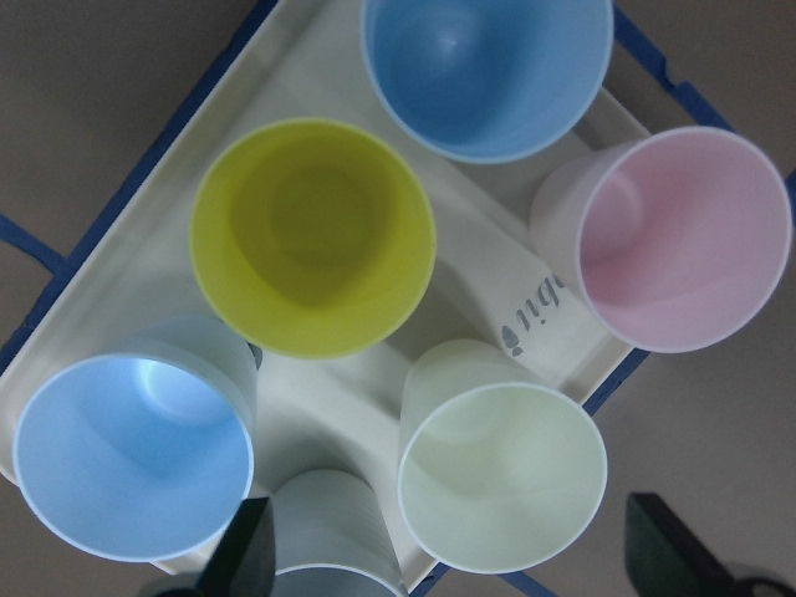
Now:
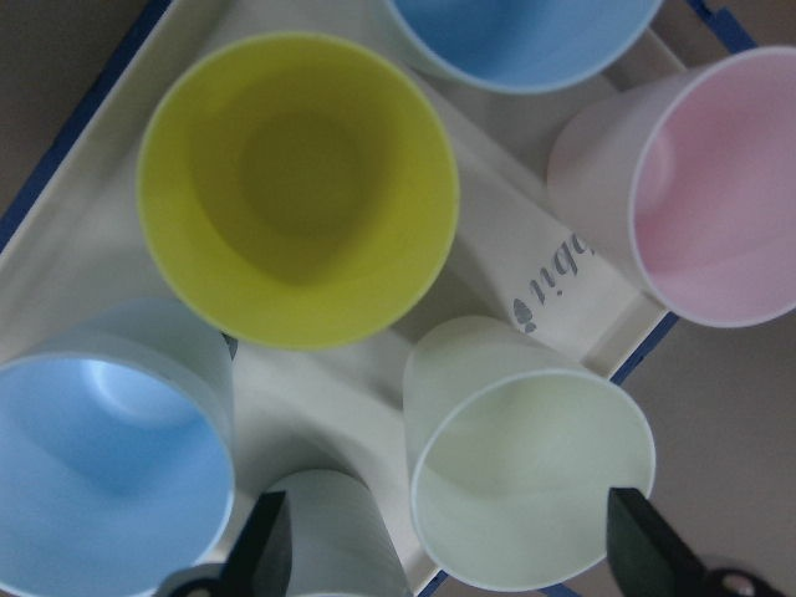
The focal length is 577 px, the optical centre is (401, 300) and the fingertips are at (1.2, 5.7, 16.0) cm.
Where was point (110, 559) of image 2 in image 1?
[151, 527]
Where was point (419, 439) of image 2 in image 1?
[405, 440]
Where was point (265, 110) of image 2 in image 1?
[290, 165]
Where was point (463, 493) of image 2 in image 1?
[449, 492]
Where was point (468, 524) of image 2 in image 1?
[451, 518]
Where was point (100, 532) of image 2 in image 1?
[143, 505]
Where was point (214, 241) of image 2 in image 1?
[246, 271]
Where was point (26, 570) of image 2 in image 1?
[86, 529]
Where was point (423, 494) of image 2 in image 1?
[412, 489]
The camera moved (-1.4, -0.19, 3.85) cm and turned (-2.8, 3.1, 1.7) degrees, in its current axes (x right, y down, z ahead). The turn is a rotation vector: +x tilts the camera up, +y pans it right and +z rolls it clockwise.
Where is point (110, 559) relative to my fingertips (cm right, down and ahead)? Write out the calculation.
Match in image 1: (151, 527)
Lens distortion: small
Corrected for the turn = (151, 527) rotated by (2.8, -3.1, -1.7) degrees = (125, 508)
Parallax in y = 508 - 559 = -51 px
Pixels from centre = 508 - 300 = 208 px
Depth = (focal length × move down - pixels from centre × move ahead) / parallax = (577 × (-0.19) - 208 × 3.85) / (-51) = (-109.63 - 800.8) / (-51) = -910.43 / (-51) = 17.9 cm
Right of the camera = (x - centre x) × depth / focal length = (110 - 401) × 17.9 / 577 = -9.0 cm
Down from the camera = (y - centre y) × depth / focal length = (559 - 300) × 17.9 / 577 = 8.0 cm
Offset = (right, down, depth) - fingertips = (-9.0, 8.0, 17.9) - (1.2, 5.7, 16.0) = (-10.2, 2.3, 1.9) cm
If I closed now, would that point be between the fingertips? no
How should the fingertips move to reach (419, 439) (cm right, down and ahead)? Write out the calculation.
Match in image 1: (405, 440)
Lens distortion: small
Corrected for the turn = (405, 440) rotated by (2.8, -3.1, -1.7) degrees = (378, 411)
Parallax in x = 378 - 419 = -41 px
Pixels from centre = 378 - 401 = -23 px
Depth = (focal length × move right - pixels from centre × move ahead) / parallax = (577 × (-1.4) - (-23) × 3.85) / (-41) = (-807.8 - (-88.55)) / (-41) = -719.25 / (-41) = 17.5 cm
Right of the camera = (x - centre x) × depth / focal length = (419 - 401) × 17.5 / 577 = 0.5 cm
Down from the camera = (y - centre y) × depth / focal length = (439 - 300) × 17.5 / 577 = 4.2 cm
Offset = (right, down, depth) - fingertips = (0.5, 4.2, 17.5) - (1.2, 5.7, 16.0) = (-0.7, -1.5, 1.5) cm
If I closed now, would that point be between the fingertips? no
